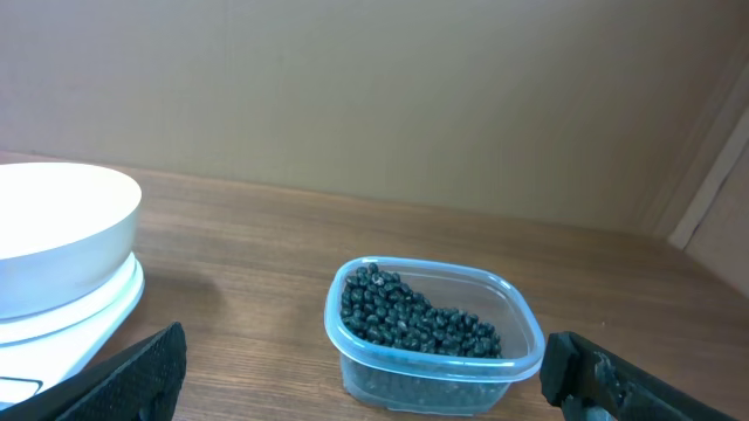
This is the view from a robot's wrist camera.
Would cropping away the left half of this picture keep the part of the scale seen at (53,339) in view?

no

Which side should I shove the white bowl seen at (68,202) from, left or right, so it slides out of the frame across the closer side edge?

right

